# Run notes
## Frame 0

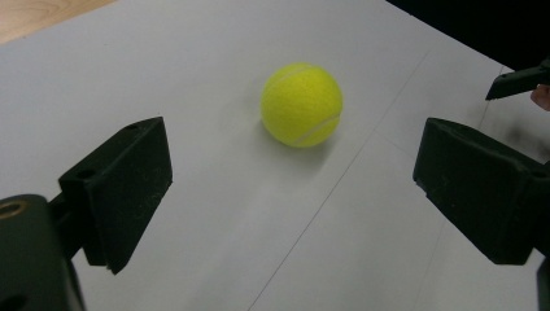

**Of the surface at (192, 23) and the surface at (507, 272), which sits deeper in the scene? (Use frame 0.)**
Of the surface at (192, 23) and the surface at (507, 272), the more distant from the viewpoint is the surface at (192, 23).

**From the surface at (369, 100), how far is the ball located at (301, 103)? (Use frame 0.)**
In the real scene, the surface at (369, 100) and the ball located at (301, 103) are separated by 5.2 in, point to point.

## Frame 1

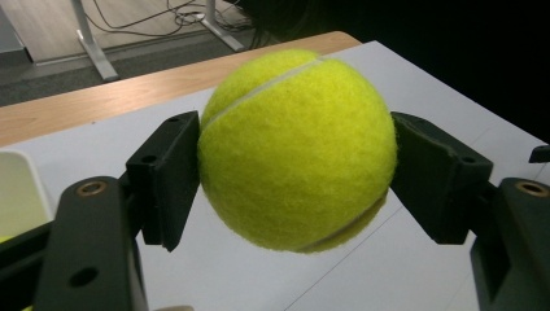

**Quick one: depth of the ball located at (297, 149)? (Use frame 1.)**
The ball located at (297, 149) sits 3.1 in from the camera.

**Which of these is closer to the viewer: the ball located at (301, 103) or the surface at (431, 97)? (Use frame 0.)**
The ball located at (301, 103) and the surface at (431, 97) differ in depth, and the closer of them is the ball located at (301, 103).

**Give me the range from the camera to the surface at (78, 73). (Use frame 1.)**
The depth of the surface at (78, 73) is 57.2 in.

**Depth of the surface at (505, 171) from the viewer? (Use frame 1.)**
The picture puts the surface at (505, 171) at a depth of 16.6 in.

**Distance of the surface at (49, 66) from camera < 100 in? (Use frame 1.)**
yes

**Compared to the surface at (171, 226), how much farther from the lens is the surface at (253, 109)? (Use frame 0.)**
Seen from the camera, the surface at (253, 109) lies further off than the surface at (171, 226) by about 2.7 in.

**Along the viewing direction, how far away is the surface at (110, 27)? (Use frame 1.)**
In camera coordinates, the surface at (110, 27) has a depth of 70.9 in.

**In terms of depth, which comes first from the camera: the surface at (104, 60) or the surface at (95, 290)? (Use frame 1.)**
Out of the surface at (104, 60) and the surface at (95, 290), closest to the camera is the surface at (95, 290).

